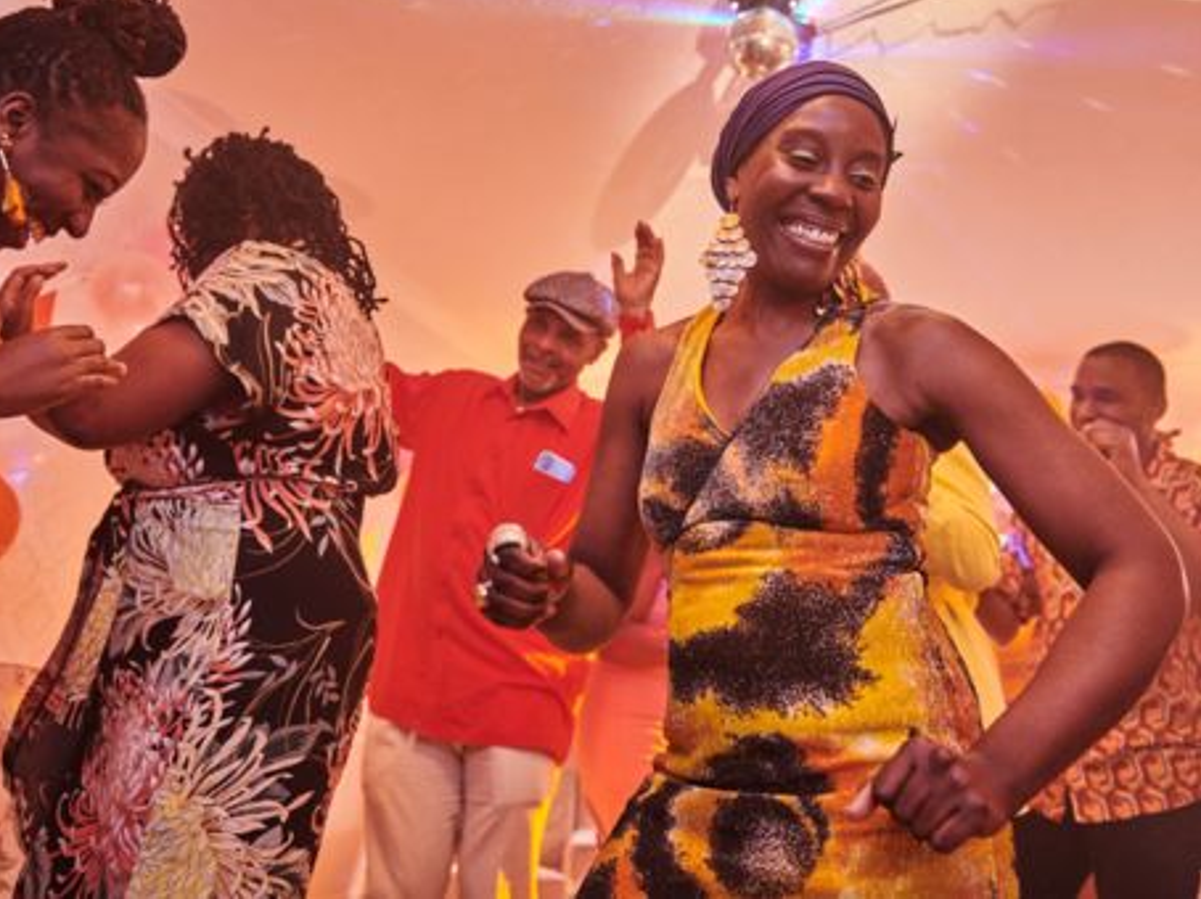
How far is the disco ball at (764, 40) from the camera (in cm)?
353.3
